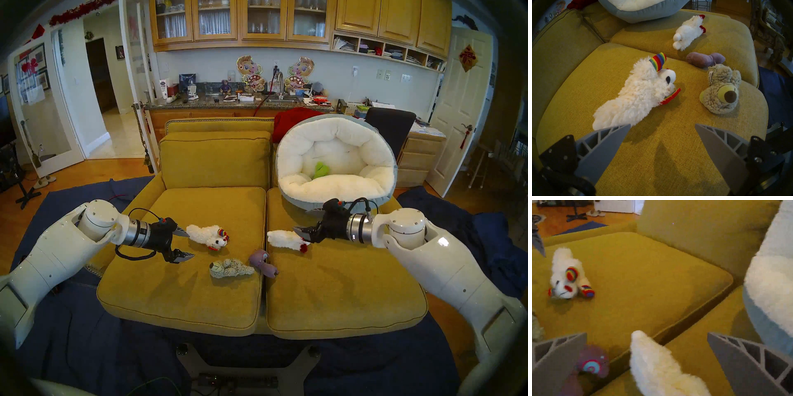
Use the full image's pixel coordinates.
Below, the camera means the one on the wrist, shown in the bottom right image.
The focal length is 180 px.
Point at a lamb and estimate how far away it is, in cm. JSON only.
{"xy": [665, 376], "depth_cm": 21.2}
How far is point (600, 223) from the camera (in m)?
2.934
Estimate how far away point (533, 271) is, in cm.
46.8
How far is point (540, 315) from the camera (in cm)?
34.4
